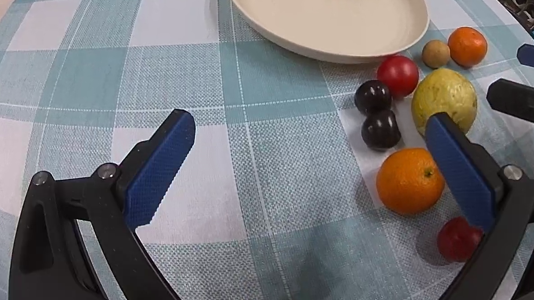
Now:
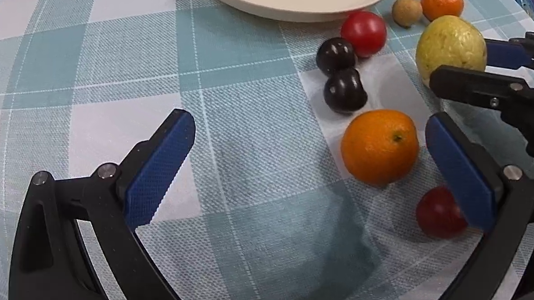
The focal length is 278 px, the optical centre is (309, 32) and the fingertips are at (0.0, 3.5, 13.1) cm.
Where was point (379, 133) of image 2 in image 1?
[412, 169]
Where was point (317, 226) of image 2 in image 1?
[350, 249]
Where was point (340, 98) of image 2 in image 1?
[377, 137]
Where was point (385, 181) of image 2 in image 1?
[413, 211]
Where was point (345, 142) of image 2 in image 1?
[380, 176]
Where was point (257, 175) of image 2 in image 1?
[299, 204]
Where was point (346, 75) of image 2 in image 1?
[383, 116]
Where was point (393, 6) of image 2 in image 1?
[423, 49]
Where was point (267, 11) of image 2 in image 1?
[308, 51]
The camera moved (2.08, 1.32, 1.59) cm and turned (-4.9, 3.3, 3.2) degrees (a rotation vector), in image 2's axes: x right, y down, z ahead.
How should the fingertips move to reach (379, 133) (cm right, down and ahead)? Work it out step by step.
In image 1: (412, 169)
Lens distortion: too large to triangulate
Depth ~ 13.9 cm
Right of the camera ~ 3.8 cm
Down from the camera ~ 5.5 cm
From the fingertips = (right, down, depth) - fingertips = (3.8, 5.5, 13.9) - (0.0, 3.5, 13.1) = (3.8, 2.0, 0.8) cm
If I closed now, would that point be between the fingertips? no
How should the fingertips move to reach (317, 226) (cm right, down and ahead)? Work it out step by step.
In image 1: (350, 249)
Lens distortion: too large to triangulate
Depth ~ 12.9 cm
Right of the camera ~ 0.4 cm
Down from the camera ~ 11.0 cm
From the fingertips = (right, down, depth) - fingertips = (0.4, 11.0, 12.9) - (0.0, 3.5, 13.1) = (0.4, 7.5, -0.2) cm
If I closed now, would that point be between the fingertips? no
